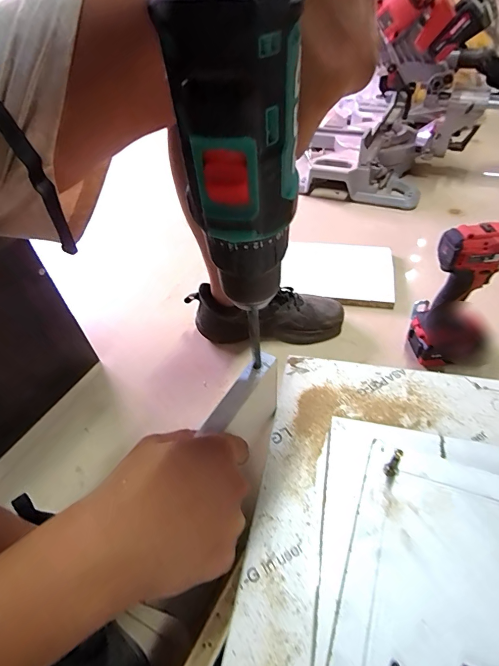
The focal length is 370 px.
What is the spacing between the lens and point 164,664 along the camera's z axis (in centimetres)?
41.9

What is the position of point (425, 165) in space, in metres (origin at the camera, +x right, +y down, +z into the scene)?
(0.567, -0.540, 1.203)

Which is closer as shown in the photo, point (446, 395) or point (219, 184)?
point (219, 184)

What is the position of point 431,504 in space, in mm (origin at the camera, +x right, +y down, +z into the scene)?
(136, 128, 280)

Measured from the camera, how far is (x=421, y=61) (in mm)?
949

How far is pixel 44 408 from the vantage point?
2.157 feet

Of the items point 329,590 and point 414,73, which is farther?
point 414,73

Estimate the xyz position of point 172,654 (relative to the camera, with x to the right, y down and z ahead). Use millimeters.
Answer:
(-87, 366, 426)

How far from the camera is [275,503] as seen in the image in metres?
0.33

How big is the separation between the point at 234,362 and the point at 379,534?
18.34 inches

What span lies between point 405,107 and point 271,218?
1.36 meters

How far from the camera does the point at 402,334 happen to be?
28.72 inches

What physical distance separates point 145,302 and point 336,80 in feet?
2.33

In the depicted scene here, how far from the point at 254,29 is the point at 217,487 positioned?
0.23m

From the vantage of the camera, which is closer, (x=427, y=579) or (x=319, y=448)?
(x=427, y=579)

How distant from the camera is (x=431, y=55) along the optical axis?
903 millimetres

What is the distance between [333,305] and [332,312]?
2.0 centimetres

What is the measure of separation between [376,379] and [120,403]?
0.46 meters

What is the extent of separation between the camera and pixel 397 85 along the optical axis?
1098 millimetres

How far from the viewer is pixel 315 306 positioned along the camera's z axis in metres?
0.71

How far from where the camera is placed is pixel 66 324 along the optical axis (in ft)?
2.13

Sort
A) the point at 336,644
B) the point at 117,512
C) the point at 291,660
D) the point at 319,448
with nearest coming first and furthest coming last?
the point at 117,512 < the point at 336,644 < the point at 291,660 < the point at 319,448

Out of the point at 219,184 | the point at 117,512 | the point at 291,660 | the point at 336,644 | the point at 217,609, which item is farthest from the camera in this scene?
the point at 217,609
